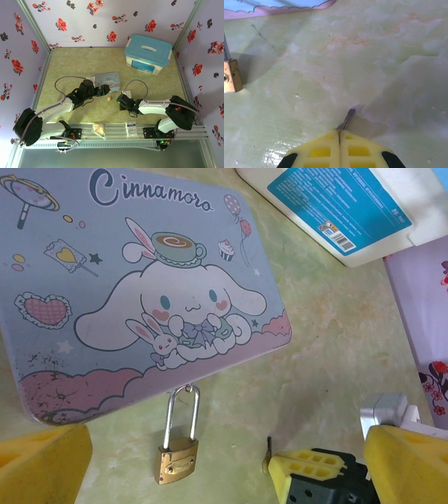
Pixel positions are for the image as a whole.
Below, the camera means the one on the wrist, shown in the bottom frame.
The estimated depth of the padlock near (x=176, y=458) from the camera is 18.9 cm.
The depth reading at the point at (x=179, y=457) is 19.1 cm.
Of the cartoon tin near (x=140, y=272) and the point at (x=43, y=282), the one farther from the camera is the cartoon tin near (x=140, y=272).
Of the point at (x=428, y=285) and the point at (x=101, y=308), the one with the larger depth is the point at (x=428, y=285).
